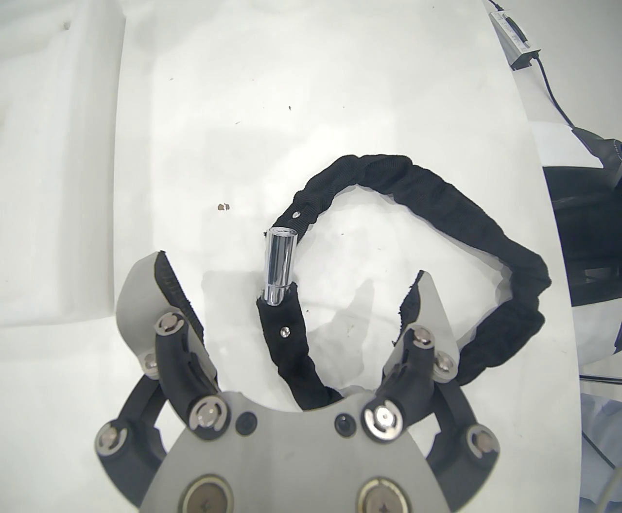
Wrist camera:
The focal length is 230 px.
**Question:** How far is the point at <335, 105> from me, looking through this camera?
**Answer:** 7.9 inches

**Question:** Where along the depth axis is the point at <142, 305>, counting from the camera?
**Answer:** 3.1 inches

**Question:** Who's farther from the camera here, the point at <497, 416> or the point at <418, 97>?
**Answer:** the point at <418, 97>

**Question:** Tell me the distance between the camera and the point at <383, 308>.
**Answer:** 6.9 inches

